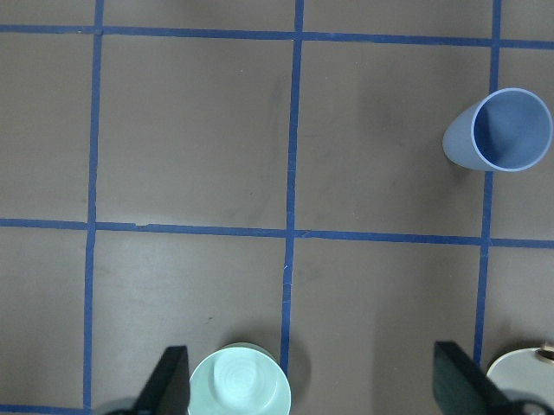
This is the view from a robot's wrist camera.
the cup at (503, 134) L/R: right
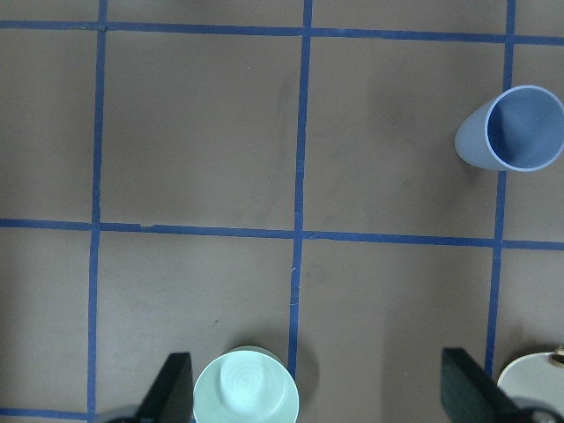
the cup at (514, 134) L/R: right
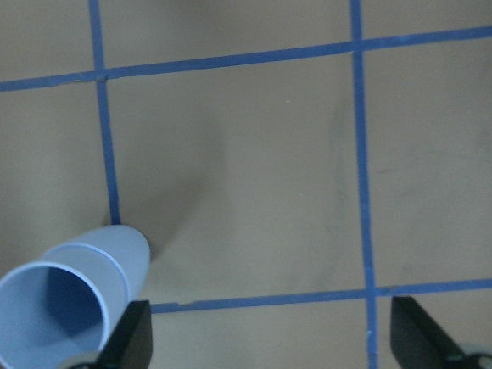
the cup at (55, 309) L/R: left
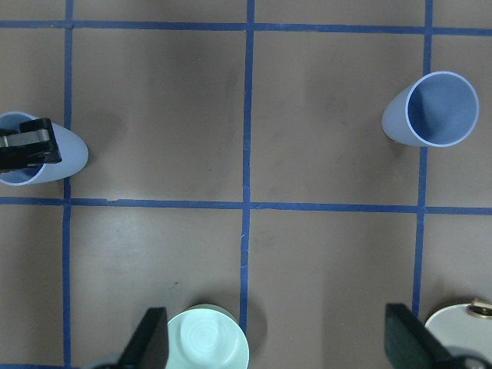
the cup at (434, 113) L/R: right
